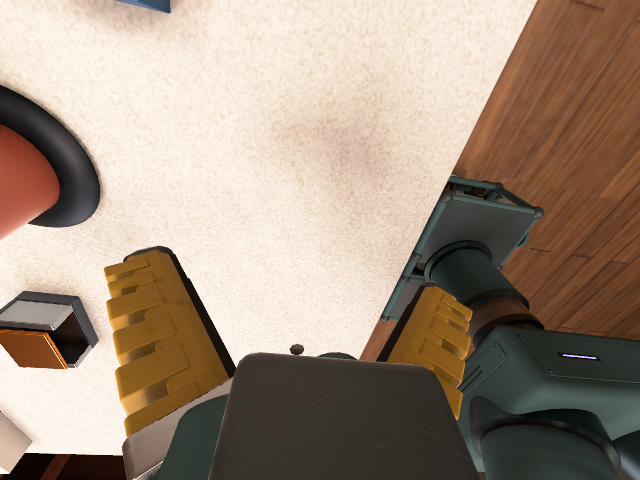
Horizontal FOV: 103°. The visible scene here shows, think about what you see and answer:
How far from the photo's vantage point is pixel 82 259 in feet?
1.235

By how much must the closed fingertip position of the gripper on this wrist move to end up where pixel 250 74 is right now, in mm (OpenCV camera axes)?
(-60, -188, 128)

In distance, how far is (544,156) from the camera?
3.603 ft

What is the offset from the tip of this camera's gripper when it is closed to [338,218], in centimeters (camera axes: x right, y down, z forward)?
(3.5, -5.3, 22.4)

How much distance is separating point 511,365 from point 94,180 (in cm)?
58.1

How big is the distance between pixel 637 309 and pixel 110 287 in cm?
273.7

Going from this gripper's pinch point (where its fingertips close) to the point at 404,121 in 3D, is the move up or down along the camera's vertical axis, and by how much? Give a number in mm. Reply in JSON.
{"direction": "up", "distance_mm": 155}

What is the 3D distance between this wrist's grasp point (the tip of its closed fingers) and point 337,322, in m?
0.374

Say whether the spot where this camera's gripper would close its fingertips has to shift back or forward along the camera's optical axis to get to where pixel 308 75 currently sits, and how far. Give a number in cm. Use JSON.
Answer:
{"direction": "forward", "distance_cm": 13.0}

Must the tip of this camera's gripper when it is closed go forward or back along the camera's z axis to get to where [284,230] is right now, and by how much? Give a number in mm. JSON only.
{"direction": "forward", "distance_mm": 232}

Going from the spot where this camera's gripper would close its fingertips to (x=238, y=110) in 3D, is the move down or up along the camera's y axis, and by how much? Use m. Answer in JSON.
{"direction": "up", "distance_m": 0.161}

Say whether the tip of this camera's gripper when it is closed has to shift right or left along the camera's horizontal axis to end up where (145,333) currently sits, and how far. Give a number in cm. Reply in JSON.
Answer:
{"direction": "left", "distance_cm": 4.2}

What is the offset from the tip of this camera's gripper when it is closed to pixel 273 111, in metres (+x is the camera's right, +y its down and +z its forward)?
(-0.040, -0.161, 0.147)

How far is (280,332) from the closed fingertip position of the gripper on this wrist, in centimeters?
39.5

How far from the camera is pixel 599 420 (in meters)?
0.339

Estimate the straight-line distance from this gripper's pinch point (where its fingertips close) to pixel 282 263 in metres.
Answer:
0.270

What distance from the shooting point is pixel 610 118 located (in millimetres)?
1020

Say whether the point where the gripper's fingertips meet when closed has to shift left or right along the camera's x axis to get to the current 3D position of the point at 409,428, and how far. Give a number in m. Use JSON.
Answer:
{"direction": "right", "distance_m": 0.021}

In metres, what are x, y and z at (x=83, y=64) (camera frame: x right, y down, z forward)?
(-0.227, -0.169, 0.247)

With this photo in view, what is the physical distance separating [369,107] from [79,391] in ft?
2.721
